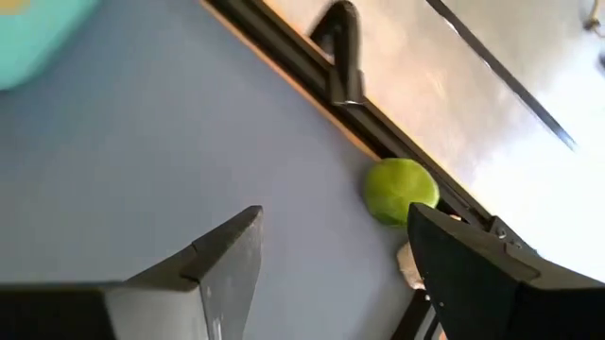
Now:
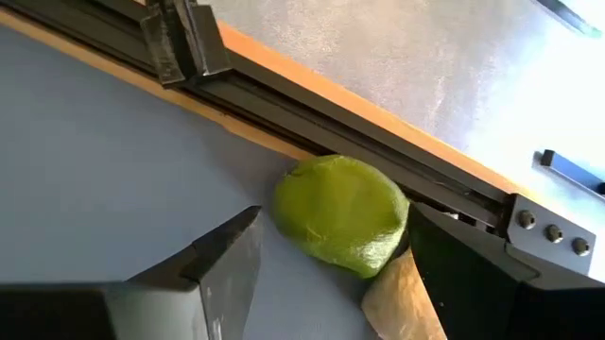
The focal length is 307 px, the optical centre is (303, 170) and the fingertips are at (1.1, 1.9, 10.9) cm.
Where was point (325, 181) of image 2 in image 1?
[402, 169]
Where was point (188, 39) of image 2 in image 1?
[349, 83]
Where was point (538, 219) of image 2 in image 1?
[506, 233]
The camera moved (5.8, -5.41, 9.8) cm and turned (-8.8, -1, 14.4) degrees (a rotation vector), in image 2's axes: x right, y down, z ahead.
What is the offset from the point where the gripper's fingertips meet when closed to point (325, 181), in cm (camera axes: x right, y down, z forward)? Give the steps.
Same point in image 1: (402, 169)
Lens distortion: small
With the camera's turn undone = (402, 169) rotated by (8.8, 1, -14.4) degrees = (400, 96)
Shift in y = 96 - 181 = -85 px
Pixels from centre = 96 - 170 = -74 px
Depth = (focal length · move down - pixels from centre · move ahead) / shift = (307 · (-5.41) - (-74) · 9.8) / (-85) = (-1660.87 - (-725.2)) / (-85) = -935.67 / (-85) = 11.0 cm
Right of the camera = (x - centre x) · depth / focal length = (325 - 303) · 11.0 / 307 = 0.8 cm
Down from the camera = (y - centre y) · depth / focal length = (181 - 170) · 11.0 / 307 = 0.4 cm
From the fingertips = (right, down, depth) - fingertips = (0.8, 0.4, 11.0) - (1.1, 1.9, 10.9) = (-0.3, -1.5, 0.1) cm
Between the fingers? maybe
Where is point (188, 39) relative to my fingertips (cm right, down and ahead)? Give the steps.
Same point in image 1: (349, 83)
Lens distortion: small
With the camera's turn undone = (349, 83) rotated by (8.8, 1, -14.4) degrees = (327, 19)
Shift in x = 327 - 188 = 139 px
Pixels from centre = 327 - 303 = 24 px
Depth = (focal length · move right - pixels from centre · move ahead) / shift = (307 · 5.8 - 24 · 9.8) / 139 = (1780.6 - 235.2) / 139 = 1545.4 / 139 = 11.1 cm
Right of the camera = (x - centre x) · depth / focal length = (188 - 303) · 11.1 / 307 = -4.2 cm
Down from the camera = (y - centre y) · depth / focal length = (39 - 170) · 11.1 / 307 = -4.7 cm
From the fingertips = (right, down, depth) - fingertips = (-4.2, -4.7, 11.1) - (1.1, 1.9, 10.9) = (-5.3, -6.6, 0.2) cm
Between the fingers? no
